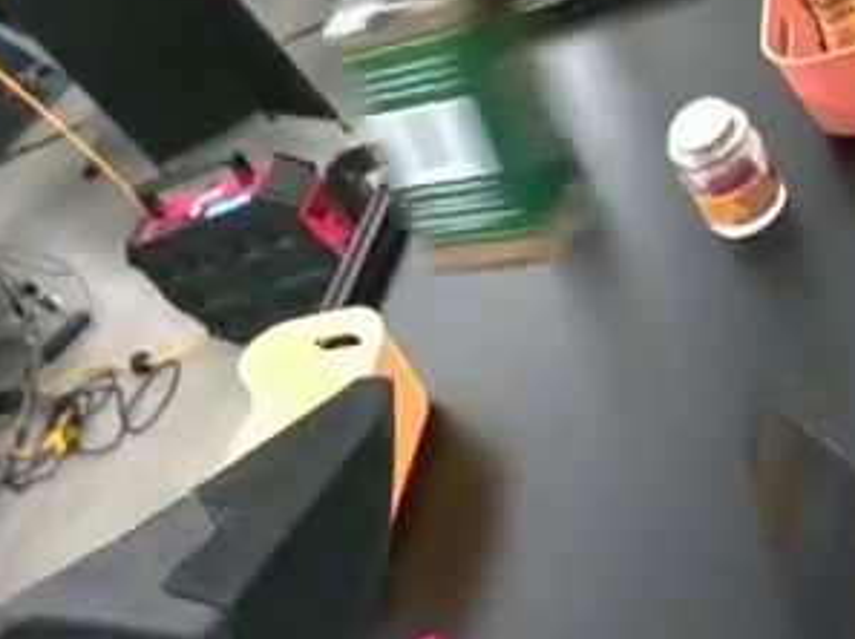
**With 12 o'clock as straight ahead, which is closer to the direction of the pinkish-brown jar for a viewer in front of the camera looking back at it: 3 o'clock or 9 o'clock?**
9 o'clock

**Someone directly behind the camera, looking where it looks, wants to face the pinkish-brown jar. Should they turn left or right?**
right

